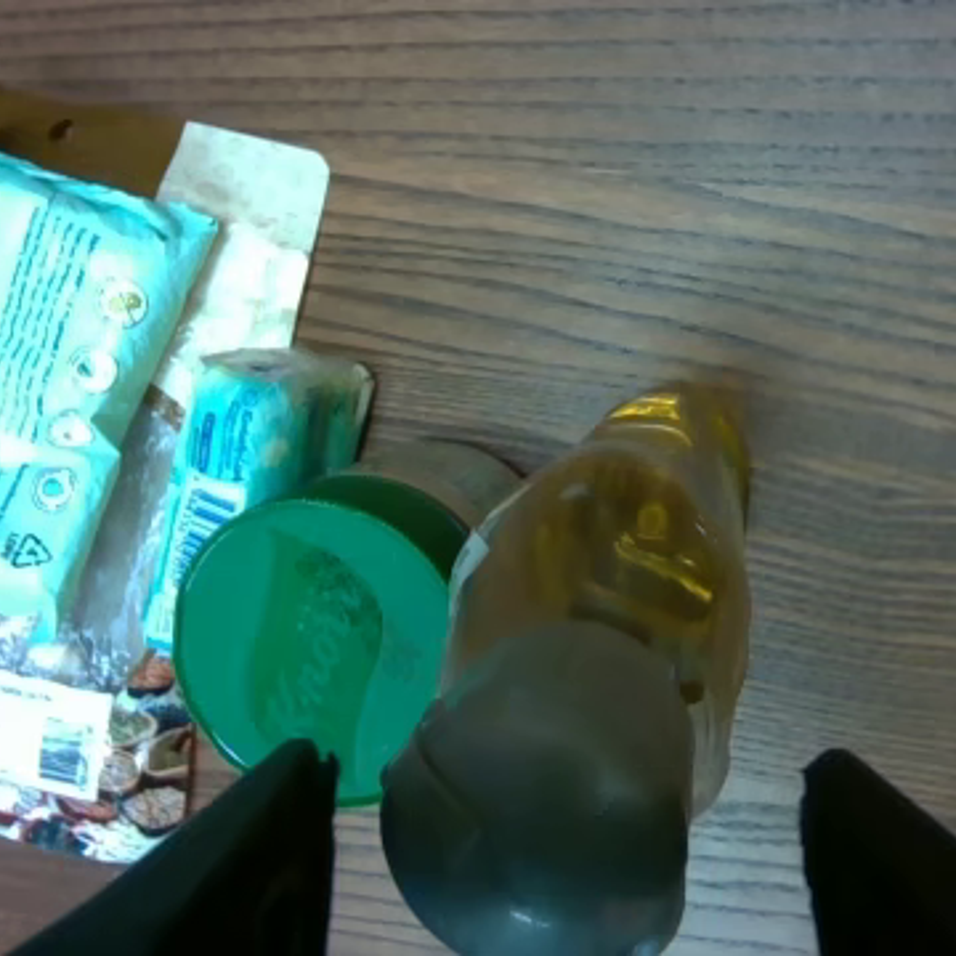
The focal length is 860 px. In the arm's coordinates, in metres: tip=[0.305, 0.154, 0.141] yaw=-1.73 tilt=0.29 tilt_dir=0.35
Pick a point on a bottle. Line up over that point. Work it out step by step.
Bottle: pixel (556, 771)
Spot straight below the gripper: (585, 790)
Offset right in the picture ≈ -0.001 m
Offset up in the picture ≈ 0.010 m
Picture right, in the arm's axes = (cos(yaw), sin(yaw)) = (cos(-1.73), sin(-1.73)) = (-0.159, -0.987)
Picture up, in the arm's axes = (-sin(yaw), cos(yaw)) = (0.987, -0.159)
Move = offset right * picture right + offset up * picture up = -0.001 * (-0.159, -0.987) + 0.010 * (0.987, -0.159) = (0.010, -0.001) m
Target = tip + move = (0.305, 0.154) + (0.010, -0.001) = (0.315, 0.153) m
Distance to move = sqrt(0.010^2 + (-0.001)^2) = 0.010 m
Lined up to begin with (within 0.02 m)? 0.010 < 0.02, so yes
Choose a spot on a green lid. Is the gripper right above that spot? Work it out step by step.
Green lid: pixel (314, 585)
Spot straight below the gripper: (585, 790)
Offset right in the picture ≈ -0.065 m
Offset up in the picture ≈ -0.001 m
Picture right, in the arm's axes = (cos(yaw), sin(yaw)) = (cos(-1.73), sin(-1.73)) = (-0.159, -0.987)
Picture up, in the arm's axes = (-sin(yaw), cos(yaw)) = (0.987, -0.159)
Move = offset right * picture right + offset up * picture up = -0.065 * (-0.159, -0.987) + (-0.001) * (0.987, -0.159) = (0.009, 0.064) m
Target = tip + move = (0.305, 0.154) + (0.009, 0.064) = (0.314, 0.218) m
Distance to move = sqrt(0.009^2 + 0.064^2) = 0.065 m
Lined up (within 0.02 m)? 0.065 >= 0.02, so no
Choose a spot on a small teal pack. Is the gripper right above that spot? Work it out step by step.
Small teal pack: pixel (272, 428)
Spot straight below the gripper: (585, 790)
Offset right in the picture ≈ -0.090 m
Offset up in the picture ≈ 0.025 m
Picture right, in the arm's axes = (cos(yaw), sin(yaw)) = (cos(-1.73), sin(-1.73)) = (-0.159, -0.987)
Picture up, in the arm's axes = (-sin(yaw), cos(yaw)) = (0.987, -0.159)
Move = offset right * picture right + offset up * picture up = -0.090 * (-0.159, -0.987) + 0.025 * (0.987, -0.159) = (0.039, 0.085) m
Target = tip + move = (0.305, 0.154) + (0.039, 0.085) = (0.344, 0.239) m
Distance to move = sqrt(0.039^2 + 0.085^2) = 0.094 m
Lined up (within 0.02 m)? 0.094 >= 0.02, so no
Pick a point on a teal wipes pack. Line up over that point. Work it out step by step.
Teal wipes pack: pixel (14, 290)
Spot straight below the gripper: (585, 790)
Offset right in the picture ≈ -0.167 m
Offset up in the picture ≈ 0.057 m
Picture right, in the arm's axes = (cos(yaw), sin(yaw)) = (cos(-1.73), sin(-1.73)) = (-0.159, -0.987)
Picture up, in the arm's axes = (-sin(yaw), cos(yaw)) = (0.987, -0.159)
Move = offset right * picture right + offset up * picture up = -0.167 * (-0.159, -0.987) + 0.057 * (0.987, -0.159) = (0.083, 0.156) m
Target = tip + move = (0.305, 0.154) + (0.083, 0.156) = (0.388, 0.310) m
Distance to move = sqrt(0.083^2 + 0.156^2) = 0.177 m
Lined up to begin with (within 0.02 m)? 0.177 >= 0.02, so no
